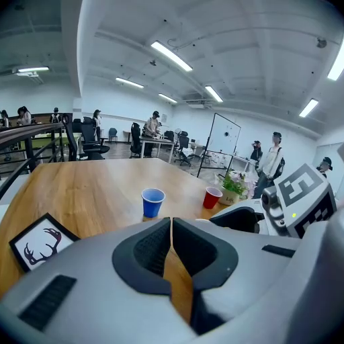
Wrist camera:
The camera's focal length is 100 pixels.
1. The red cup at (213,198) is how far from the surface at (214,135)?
232.0 cm.
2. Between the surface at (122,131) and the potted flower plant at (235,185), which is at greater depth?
The surface at (122,131).
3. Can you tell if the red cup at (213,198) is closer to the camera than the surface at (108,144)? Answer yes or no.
Yes.
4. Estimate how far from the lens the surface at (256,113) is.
337.1 cm.
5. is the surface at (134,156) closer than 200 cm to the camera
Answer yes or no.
No.
